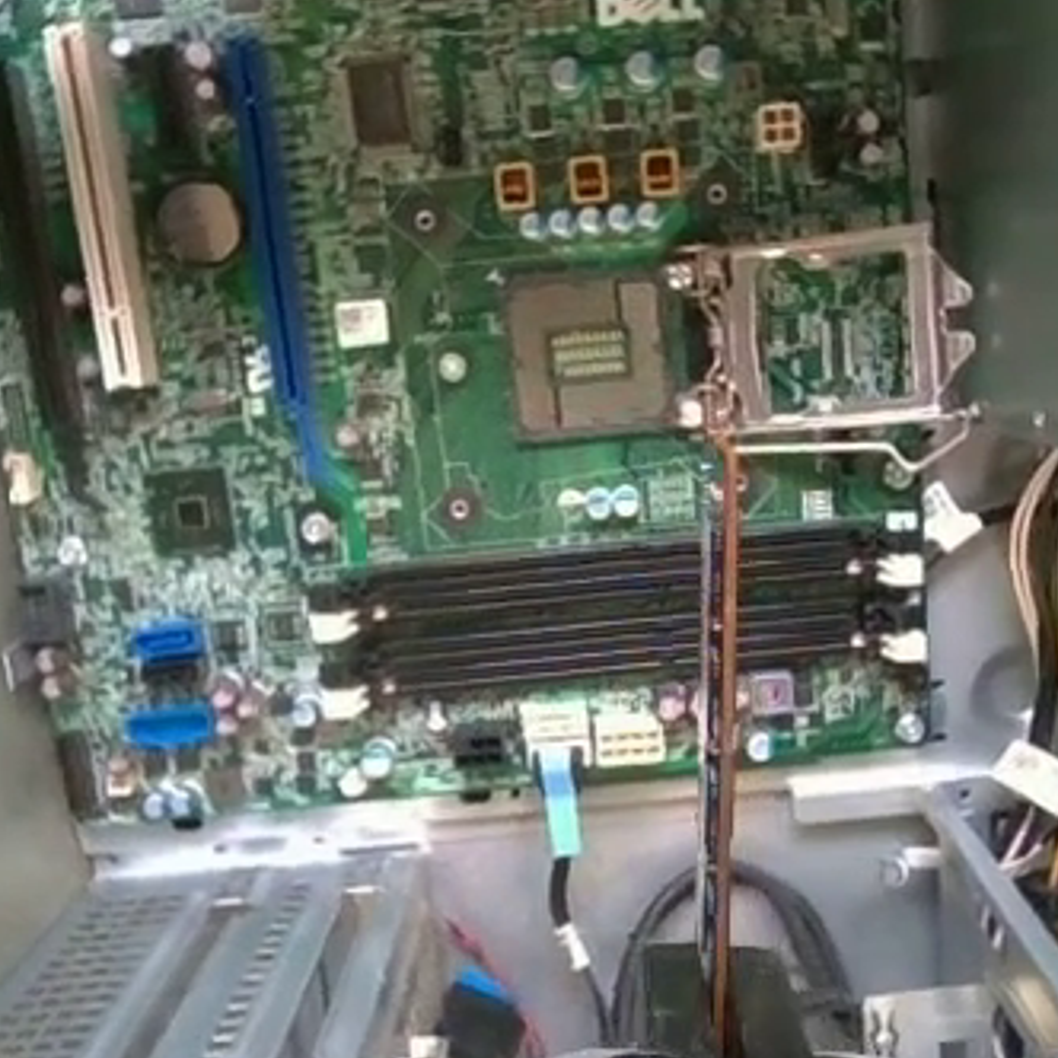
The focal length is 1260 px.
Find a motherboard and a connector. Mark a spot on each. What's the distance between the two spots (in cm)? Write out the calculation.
Motherboard: at (336, 199), depth ≈ 32.2 cm
Connector: at (81, 65), depth ≈ 30.1 cm
Difference across the image ≈ 6.3 cm
Depth difference = 32.2 - 30.1 = 2.1 cm
Distance = sqrt(difference across the image^2 + depth difference^2) = sqrt(6.3^2 + 2.1^2) = 6.6 cm
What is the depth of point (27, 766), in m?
0.338
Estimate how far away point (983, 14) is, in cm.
28.3
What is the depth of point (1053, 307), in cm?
25.7
